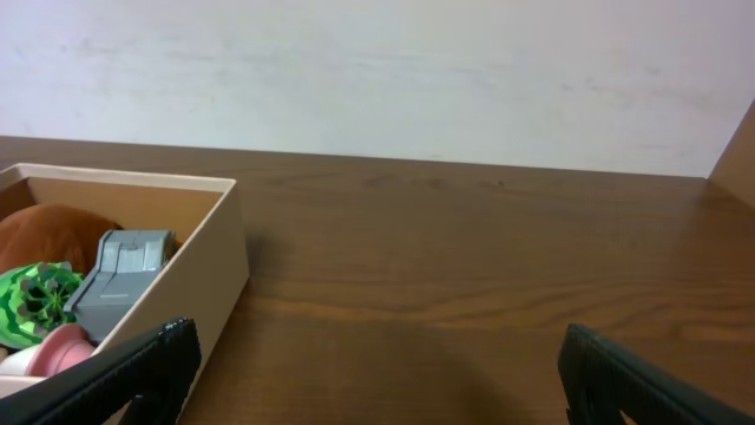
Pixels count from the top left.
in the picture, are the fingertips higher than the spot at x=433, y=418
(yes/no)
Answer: yes
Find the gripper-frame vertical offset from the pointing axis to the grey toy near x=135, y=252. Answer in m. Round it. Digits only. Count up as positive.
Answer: -0.07
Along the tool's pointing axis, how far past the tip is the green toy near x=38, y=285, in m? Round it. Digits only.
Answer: 0.12
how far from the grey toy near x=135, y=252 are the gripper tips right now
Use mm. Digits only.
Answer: 243
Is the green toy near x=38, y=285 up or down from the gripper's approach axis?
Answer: down
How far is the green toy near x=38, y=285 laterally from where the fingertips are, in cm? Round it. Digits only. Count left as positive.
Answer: 21
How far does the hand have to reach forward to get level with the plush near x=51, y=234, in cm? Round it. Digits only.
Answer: 16
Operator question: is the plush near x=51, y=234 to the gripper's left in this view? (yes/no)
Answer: yes
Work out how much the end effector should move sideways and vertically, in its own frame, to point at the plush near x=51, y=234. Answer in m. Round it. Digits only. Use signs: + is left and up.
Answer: 0.23, -0.06
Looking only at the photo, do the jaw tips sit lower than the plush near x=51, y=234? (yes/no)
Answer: yes
